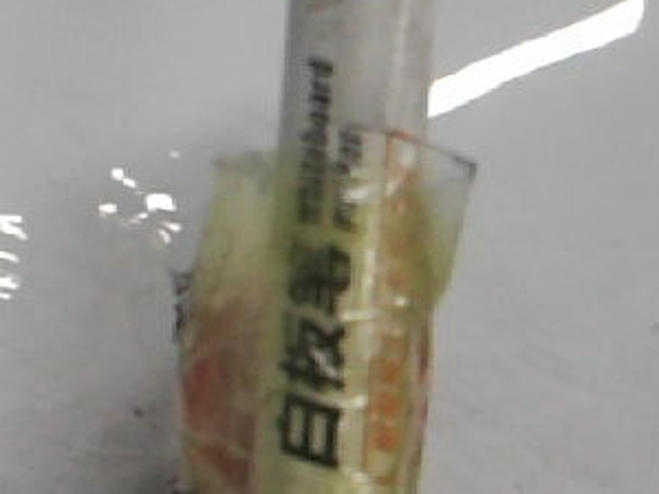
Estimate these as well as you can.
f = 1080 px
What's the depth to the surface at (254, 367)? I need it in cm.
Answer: It's about 10.1 centimeters away.
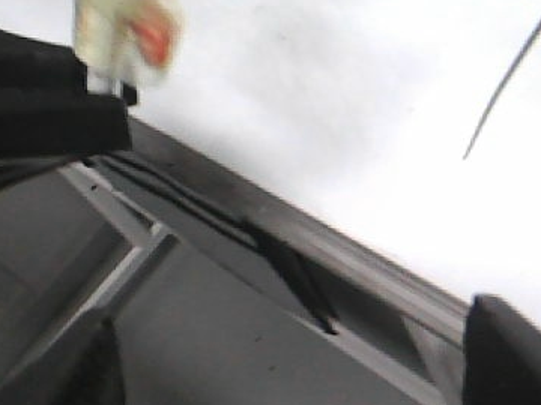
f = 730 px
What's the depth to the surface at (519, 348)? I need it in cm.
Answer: It's about 9.3 centimeters away.
